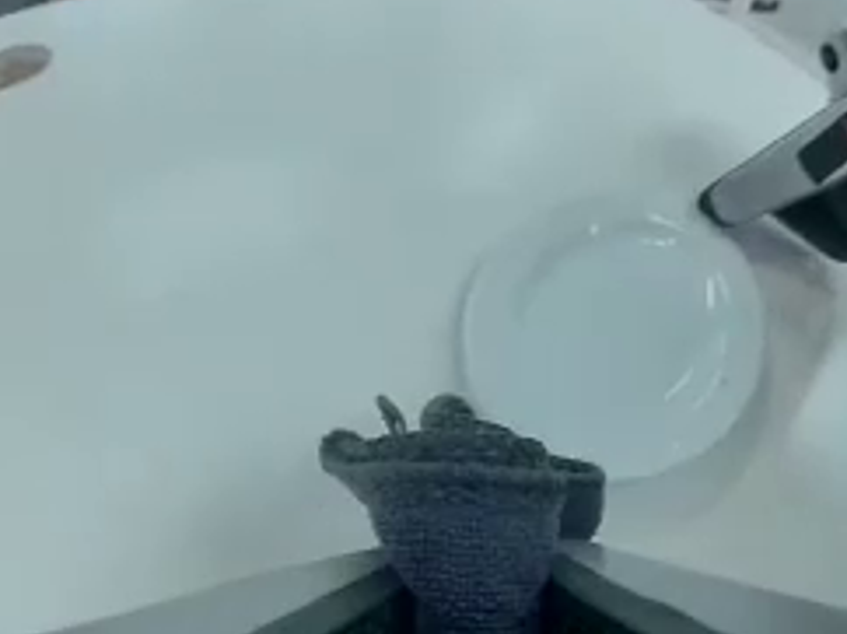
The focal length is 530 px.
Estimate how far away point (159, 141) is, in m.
0.268
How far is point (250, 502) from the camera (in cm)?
17.0
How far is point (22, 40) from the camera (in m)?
0.299
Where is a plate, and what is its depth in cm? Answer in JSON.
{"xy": [617, 394], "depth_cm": 21.2}
